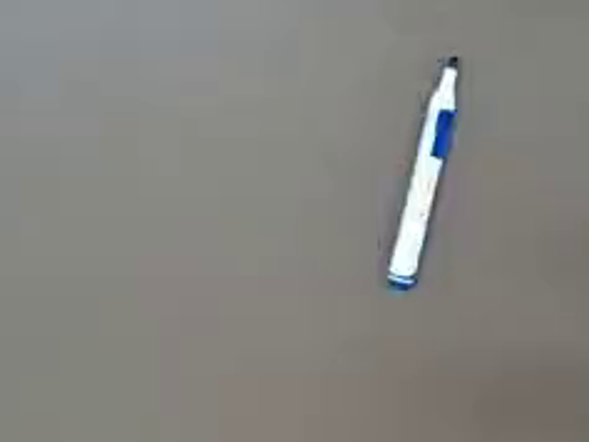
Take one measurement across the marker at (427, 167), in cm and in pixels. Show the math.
Real size ~ 13.8 cm
Opposite edges: (398, 289), (455, 57)
Size in the image = sqrt((455 - 398)**2 + (289 - 57)**2) = 239 px
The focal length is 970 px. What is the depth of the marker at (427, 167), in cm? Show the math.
Depth = focal length * real size / size in the image = 970 * 13.8 / 239 = 56.0 cm
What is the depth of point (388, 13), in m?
0.553
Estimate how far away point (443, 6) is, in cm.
55.0
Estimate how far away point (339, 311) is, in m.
0.582
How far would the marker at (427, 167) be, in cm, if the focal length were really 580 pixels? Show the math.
Depth = focal length * real size / size in the image = 580 * 13.8 / 239 = 33.5 cm
